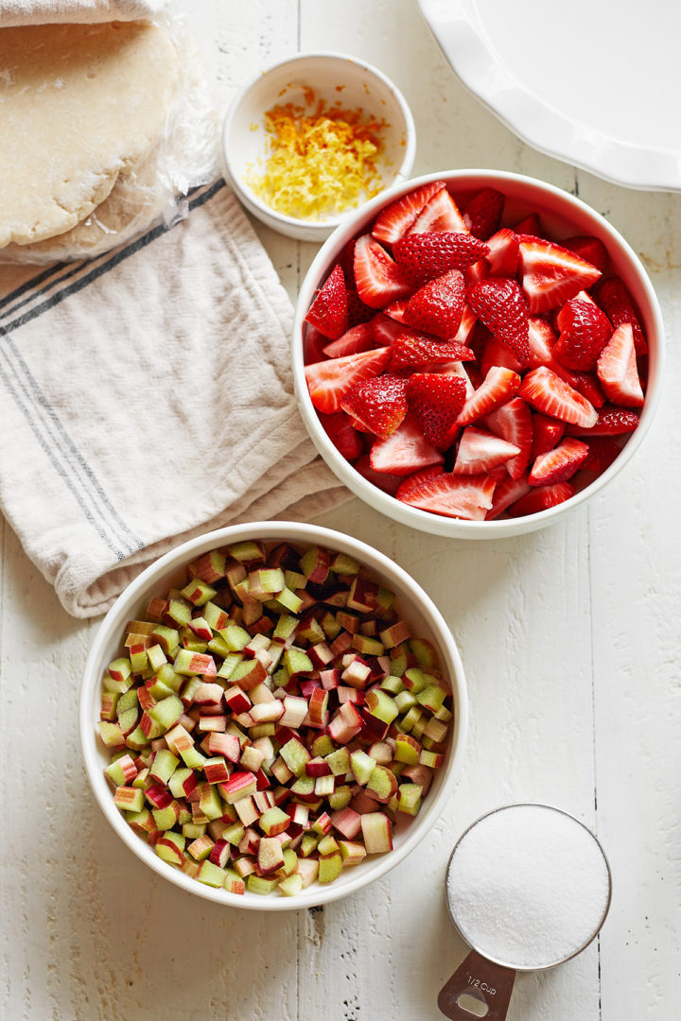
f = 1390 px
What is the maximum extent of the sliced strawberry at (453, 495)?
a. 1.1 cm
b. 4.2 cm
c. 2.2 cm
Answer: b
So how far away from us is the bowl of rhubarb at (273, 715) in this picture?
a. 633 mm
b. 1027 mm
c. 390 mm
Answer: a
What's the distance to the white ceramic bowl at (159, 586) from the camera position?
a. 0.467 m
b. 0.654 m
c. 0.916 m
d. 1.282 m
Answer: b
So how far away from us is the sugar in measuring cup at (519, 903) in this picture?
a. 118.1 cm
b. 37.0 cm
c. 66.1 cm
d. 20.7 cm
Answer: c
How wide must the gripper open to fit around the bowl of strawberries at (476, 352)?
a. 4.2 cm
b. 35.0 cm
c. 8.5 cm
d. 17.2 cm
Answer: d
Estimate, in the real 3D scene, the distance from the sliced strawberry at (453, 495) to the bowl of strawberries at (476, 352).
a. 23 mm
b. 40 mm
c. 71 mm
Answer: c
